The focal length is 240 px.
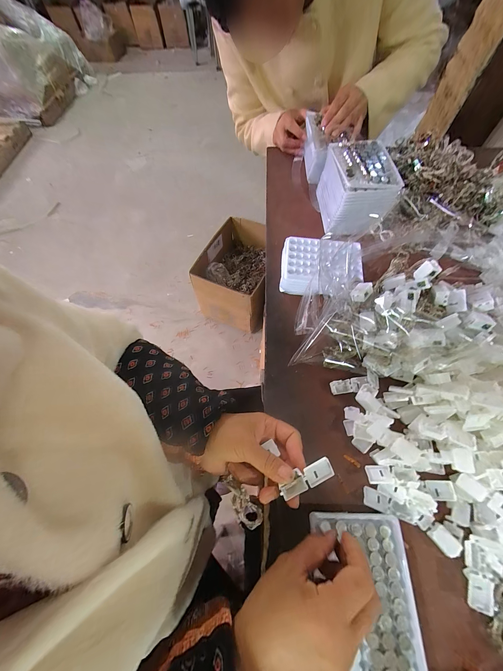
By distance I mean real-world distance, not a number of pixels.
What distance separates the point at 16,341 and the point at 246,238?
47.34 inches

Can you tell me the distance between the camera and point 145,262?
4.670 ft

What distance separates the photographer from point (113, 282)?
1.434 meters

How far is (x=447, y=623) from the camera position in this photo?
24.2cm

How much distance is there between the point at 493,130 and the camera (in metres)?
0.939

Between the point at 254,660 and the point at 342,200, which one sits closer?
the point at 254,660

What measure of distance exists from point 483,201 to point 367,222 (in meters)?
0.203

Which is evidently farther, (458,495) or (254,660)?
(458,495)

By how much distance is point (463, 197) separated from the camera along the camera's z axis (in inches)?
16.66

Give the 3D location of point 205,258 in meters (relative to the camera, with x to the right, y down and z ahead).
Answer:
(-0.189, -0.321, 0.992)

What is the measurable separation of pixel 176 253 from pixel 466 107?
55.36 inches

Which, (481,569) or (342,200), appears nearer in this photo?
(481,569)

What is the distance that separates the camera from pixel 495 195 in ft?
1.348

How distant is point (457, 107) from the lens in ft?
3.027

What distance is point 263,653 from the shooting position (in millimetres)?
175

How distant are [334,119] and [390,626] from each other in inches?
29.99

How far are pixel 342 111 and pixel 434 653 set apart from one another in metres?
0.804

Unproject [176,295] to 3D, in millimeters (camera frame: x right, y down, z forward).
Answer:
(-403, -213, 1288)

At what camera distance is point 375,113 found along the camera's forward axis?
1.830ft

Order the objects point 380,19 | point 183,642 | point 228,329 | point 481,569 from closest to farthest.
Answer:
1. point 183,642
2. point 481,569
3. point 380,19
4. point 228,329

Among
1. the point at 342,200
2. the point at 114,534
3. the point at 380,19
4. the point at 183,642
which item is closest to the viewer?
the point at 114,534

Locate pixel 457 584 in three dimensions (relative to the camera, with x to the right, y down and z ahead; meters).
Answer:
(0.216, 0.261, 0.251)

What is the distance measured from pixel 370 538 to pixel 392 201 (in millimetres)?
478
